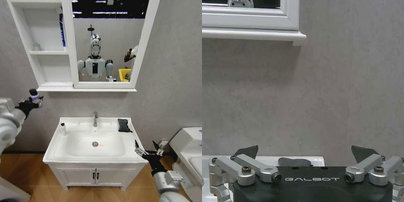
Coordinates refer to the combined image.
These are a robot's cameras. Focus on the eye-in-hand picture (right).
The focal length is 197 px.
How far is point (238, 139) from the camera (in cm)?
64.4
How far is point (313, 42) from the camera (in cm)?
61.0
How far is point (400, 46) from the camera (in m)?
0.627
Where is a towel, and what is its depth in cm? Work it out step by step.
Position in the image: (291, 161)
Endpoints: (278, 161), (311, 163)
Size in the image = √((311 - 278)² + (163 - 161)²) = 33 px
True size ≈ 10.5 cm
Distance from the camera = focal length · true size / size in the image = 197 · 10.5 / 33 = 62.7 cm
